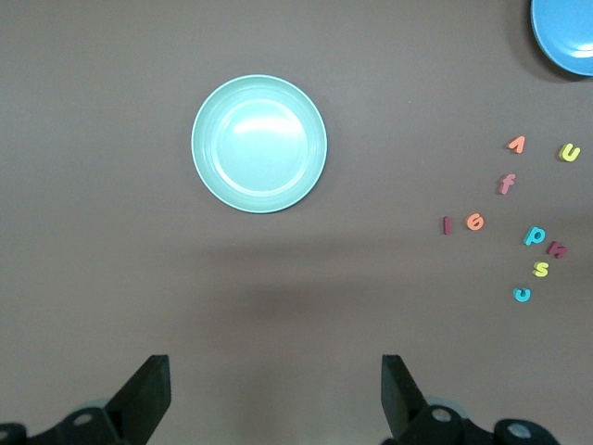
the surface at column 33, row 79 distance from viewpoint: 21 inches
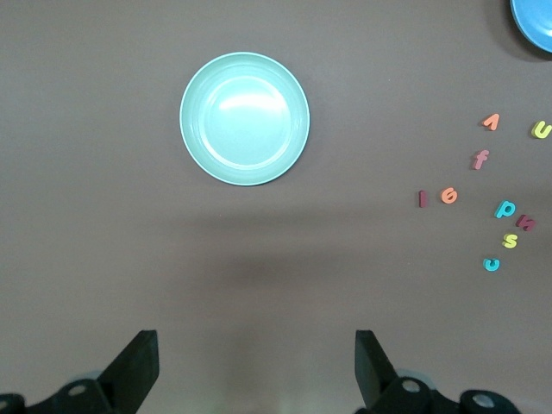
the surface at column 203, row 352 distance from viewpoint: 24 inches
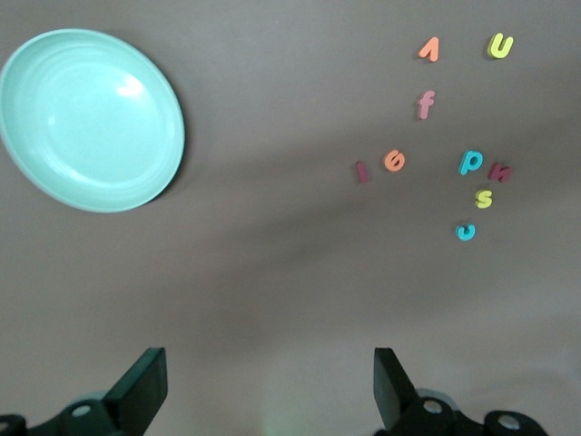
the surface at column 237, row 181 distance from viewpoint: 18 inches
